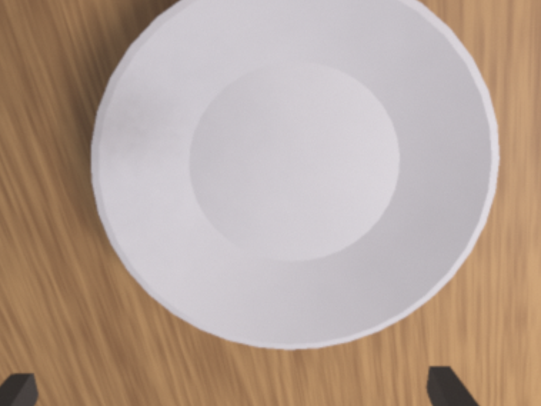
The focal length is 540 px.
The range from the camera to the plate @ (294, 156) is 0.238 metres.
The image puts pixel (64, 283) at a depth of 0.268 metres.
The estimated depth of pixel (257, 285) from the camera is 0.258 metres.
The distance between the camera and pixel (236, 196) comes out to 0.246 metres.
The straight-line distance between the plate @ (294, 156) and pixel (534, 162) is 0.111 metres.
